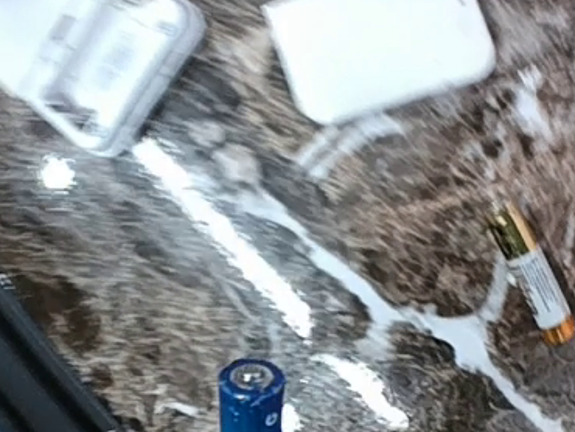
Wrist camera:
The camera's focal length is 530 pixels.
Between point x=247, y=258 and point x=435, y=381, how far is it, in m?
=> Looks like 0.068 meters.
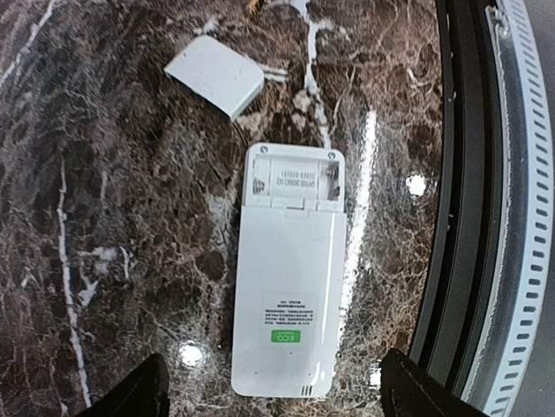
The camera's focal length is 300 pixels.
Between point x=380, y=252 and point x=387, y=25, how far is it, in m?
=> Looks like 0.164 meters.
